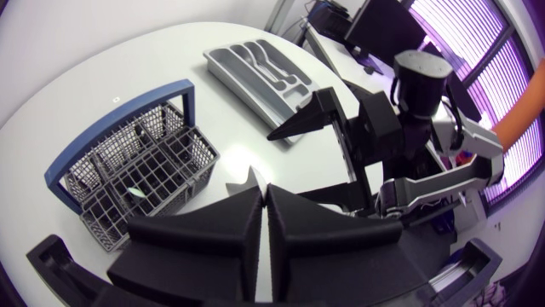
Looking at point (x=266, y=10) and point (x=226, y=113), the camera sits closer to point (x=226, y=113).
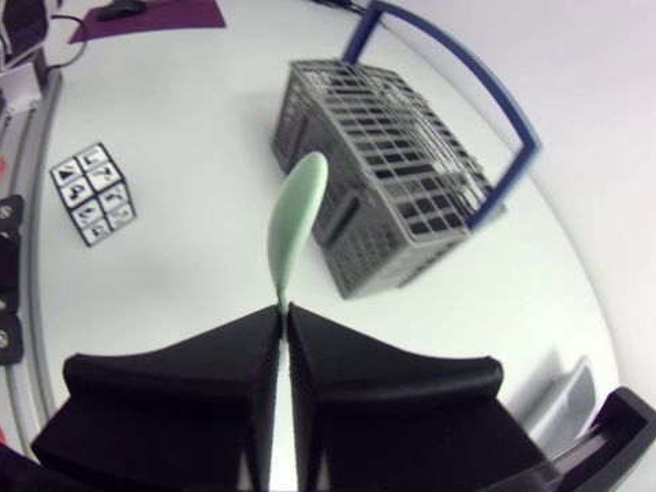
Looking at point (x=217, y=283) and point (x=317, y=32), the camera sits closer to point (x=217, y=283).
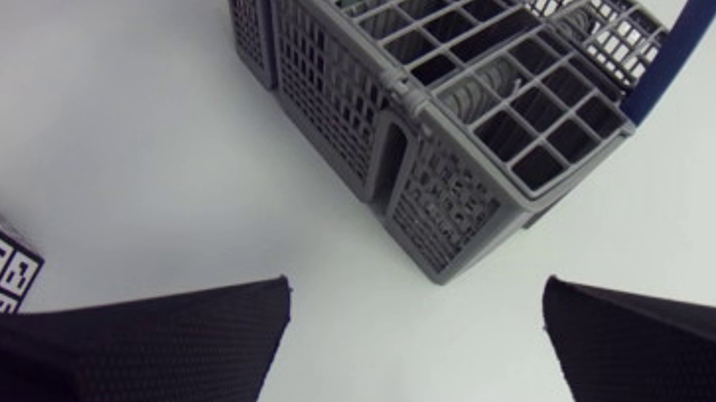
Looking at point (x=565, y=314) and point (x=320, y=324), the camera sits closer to point (x=565, y=314).
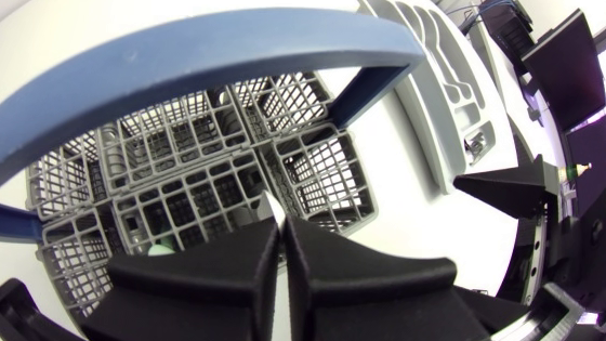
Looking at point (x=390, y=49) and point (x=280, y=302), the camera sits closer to point (x=390, y=49).
